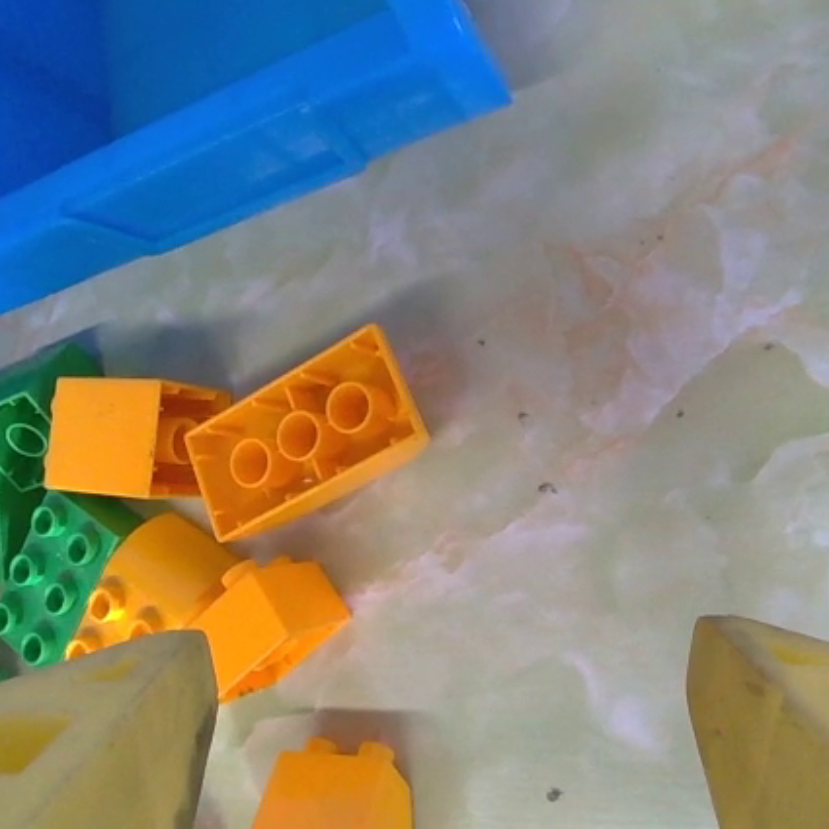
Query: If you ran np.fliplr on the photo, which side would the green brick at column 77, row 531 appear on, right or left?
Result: right
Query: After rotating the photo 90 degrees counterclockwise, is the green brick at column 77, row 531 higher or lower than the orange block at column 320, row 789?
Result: lower
